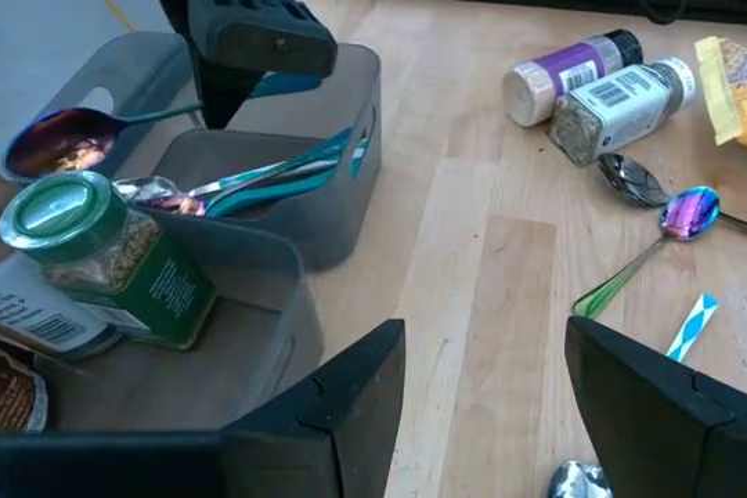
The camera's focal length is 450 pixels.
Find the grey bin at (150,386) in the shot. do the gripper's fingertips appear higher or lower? higher
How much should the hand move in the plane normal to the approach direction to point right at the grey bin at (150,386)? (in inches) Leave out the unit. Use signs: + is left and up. (+7.1, -4.1)
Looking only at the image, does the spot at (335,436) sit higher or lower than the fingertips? lower
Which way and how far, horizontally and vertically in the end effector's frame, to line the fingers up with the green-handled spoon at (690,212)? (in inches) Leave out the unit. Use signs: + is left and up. (-6.2, -0.8)
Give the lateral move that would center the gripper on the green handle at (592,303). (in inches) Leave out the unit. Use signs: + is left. -3.3
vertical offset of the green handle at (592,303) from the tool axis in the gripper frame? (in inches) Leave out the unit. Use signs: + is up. -2.7
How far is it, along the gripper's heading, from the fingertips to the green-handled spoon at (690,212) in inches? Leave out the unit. 7.6
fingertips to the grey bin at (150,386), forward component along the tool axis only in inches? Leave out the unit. 4.7
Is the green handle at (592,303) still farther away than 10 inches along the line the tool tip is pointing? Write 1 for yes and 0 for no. 0
